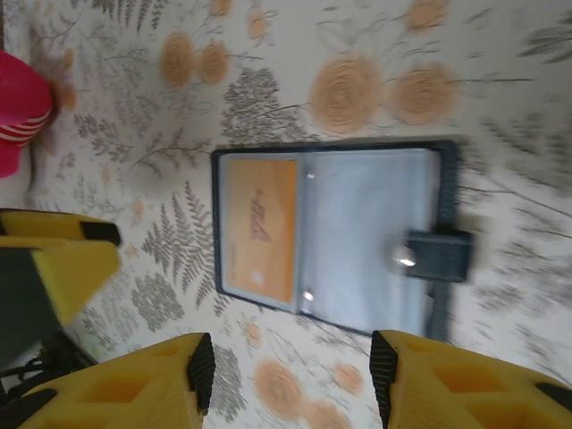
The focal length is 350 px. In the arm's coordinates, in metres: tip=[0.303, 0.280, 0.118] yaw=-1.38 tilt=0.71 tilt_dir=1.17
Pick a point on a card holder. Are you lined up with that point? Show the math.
Card holder: at (313, 219)
Going straight down, the gripper lands at: (401, 276)
Error right in the image ≈ -0.051 m
Error up in the image ≈ 0.026 m
Image right, in the arm's axes = (cos(yaw), sin(yaw)) = (cos(-1.38), sin(-1.38)) = (0.190, -0.982)
Image up, in the arm's axes = (-sin(yaw), cos(yaw)) = (0.982, 0.190)
Move = error right * image right + error up * image up = -0.051 * (0.190, -0.982) + 0.026 * (0.982, 0.190) = (0.016, 0.055) m
Target = tip + move = (0.303, 0.280) + (0.016, 0.055) = (0.319, 0.335) m
Distance to move = sqrt(0.016^2 + 0.055^2) = 0.057 m
Lined up (within 0.02 m)? 0.057 >= 0.02, so no
